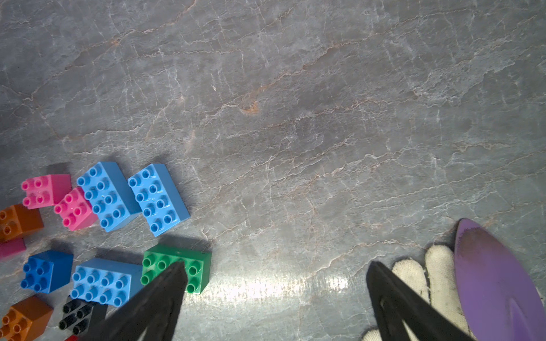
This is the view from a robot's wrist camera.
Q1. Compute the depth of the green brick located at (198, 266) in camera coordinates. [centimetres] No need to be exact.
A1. 19 centimetres.

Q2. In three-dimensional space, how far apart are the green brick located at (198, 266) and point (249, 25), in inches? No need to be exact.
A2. 10 inches.

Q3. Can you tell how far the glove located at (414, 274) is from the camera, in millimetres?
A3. 186 millimetres.

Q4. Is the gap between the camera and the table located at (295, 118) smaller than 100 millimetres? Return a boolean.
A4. False

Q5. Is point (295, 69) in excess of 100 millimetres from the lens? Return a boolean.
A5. True

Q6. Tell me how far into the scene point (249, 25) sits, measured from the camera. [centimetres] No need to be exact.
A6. 21 centimetres.

